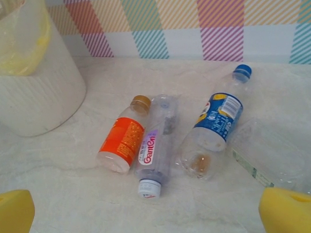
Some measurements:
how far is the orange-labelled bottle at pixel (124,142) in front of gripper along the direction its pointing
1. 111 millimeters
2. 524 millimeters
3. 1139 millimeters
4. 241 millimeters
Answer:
4.
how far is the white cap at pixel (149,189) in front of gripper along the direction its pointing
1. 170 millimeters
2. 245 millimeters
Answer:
1.
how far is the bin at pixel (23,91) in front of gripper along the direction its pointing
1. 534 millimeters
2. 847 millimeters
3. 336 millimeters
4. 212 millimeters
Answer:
3.
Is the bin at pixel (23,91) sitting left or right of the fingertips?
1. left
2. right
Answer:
1.
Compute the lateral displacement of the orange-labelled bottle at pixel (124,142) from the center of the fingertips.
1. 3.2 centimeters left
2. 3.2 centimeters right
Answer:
1.
